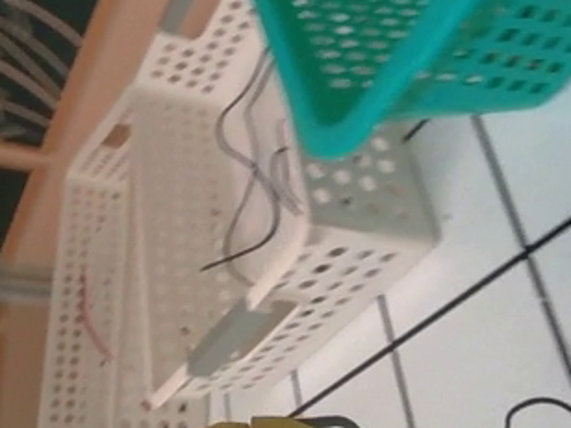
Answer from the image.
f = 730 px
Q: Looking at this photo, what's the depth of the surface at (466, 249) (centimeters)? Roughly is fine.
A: 35 cm
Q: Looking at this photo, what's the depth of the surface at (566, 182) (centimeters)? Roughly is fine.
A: 31 cm
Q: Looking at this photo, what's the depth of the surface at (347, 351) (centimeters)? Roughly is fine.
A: 43 cm
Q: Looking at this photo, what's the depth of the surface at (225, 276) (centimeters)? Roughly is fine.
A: 54 cm
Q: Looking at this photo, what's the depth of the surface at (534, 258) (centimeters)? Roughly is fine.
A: 32 cm
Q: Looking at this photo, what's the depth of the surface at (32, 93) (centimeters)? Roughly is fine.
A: 76 cm
